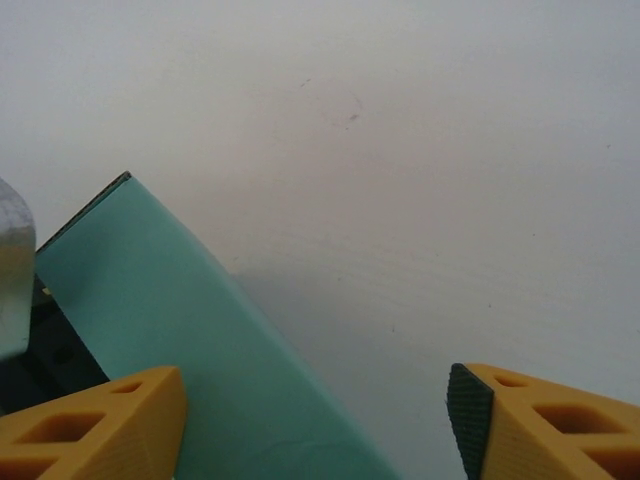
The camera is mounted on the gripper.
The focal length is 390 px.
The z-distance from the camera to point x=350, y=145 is 204 millimetres.
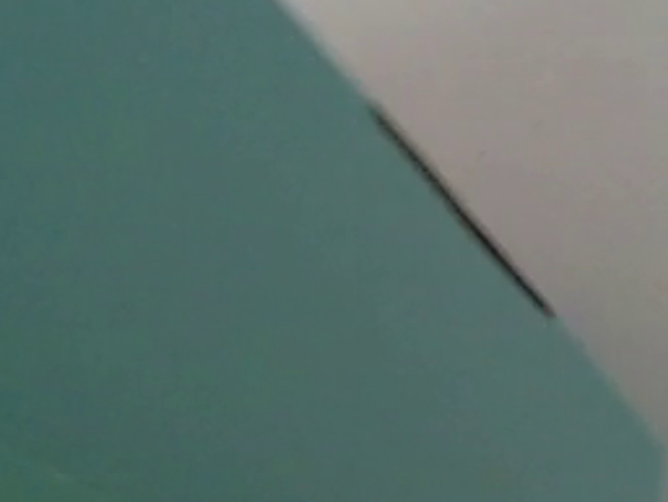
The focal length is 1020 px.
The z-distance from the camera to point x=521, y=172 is 273 millimetres.
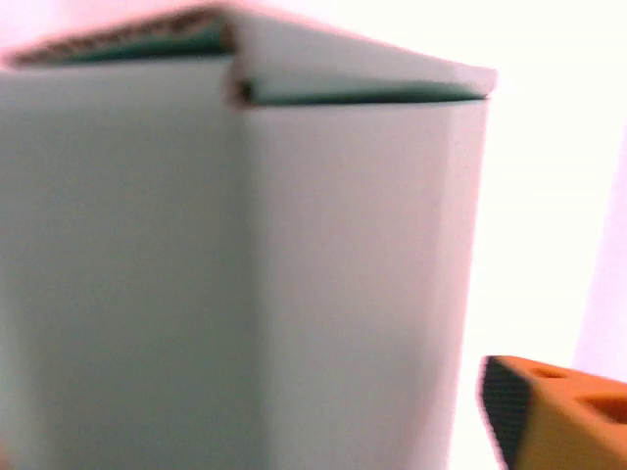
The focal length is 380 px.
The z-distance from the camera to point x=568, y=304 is 378 millimetres.
